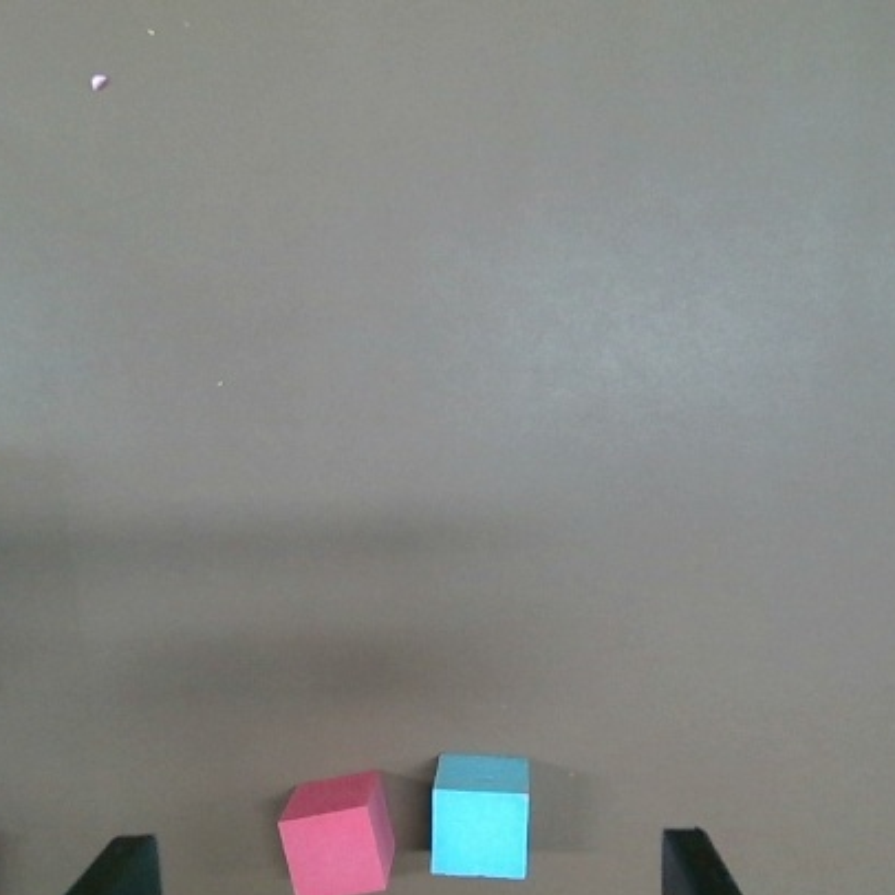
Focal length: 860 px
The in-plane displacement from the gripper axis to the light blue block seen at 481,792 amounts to 21 millimeters to the right and 149 millimeters down.
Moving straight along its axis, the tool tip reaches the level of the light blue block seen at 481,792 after 364 millimeters.
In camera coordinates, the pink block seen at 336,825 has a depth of 545 millimeters.
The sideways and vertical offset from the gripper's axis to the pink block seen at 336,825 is 72 millimeters to the left and 171 millimeters down.
